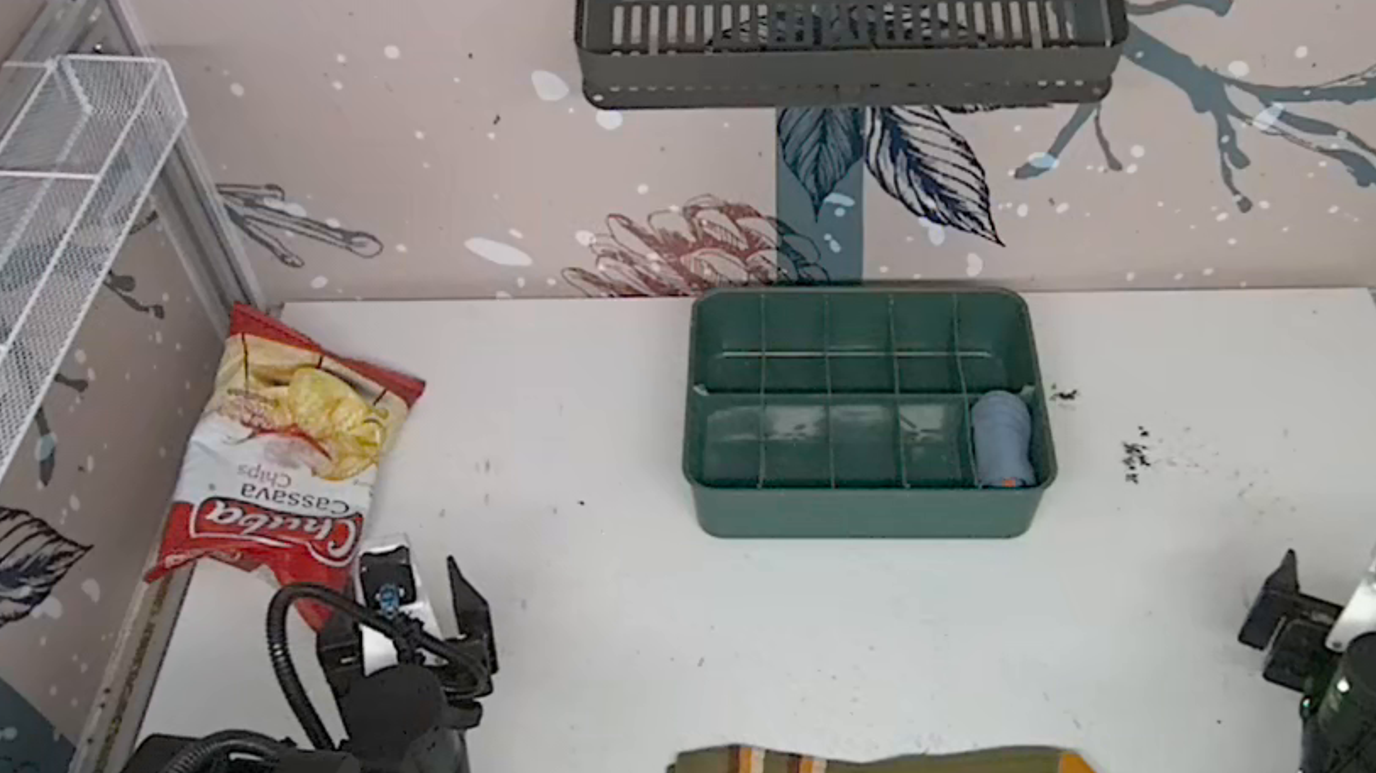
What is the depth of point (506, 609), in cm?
101.1
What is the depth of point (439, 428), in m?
1.14
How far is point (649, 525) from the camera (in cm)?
107.1
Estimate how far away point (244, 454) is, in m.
1.02
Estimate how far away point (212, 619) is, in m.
1.01
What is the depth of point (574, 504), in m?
1.07
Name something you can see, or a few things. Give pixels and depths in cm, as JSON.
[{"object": "white wire mesh basket", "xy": [88, 134], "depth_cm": 93.4}, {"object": "grey rolled item in tray", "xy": [1002, 428], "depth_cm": 104.4}, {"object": "black hanging basket", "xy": [672, 14], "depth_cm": 95.3}, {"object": "green compartment tray", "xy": [816, 411], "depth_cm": 110.8}]
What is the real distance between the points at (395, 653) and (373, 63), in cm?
55.1
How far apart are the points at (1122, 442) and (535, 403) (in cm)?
54.2
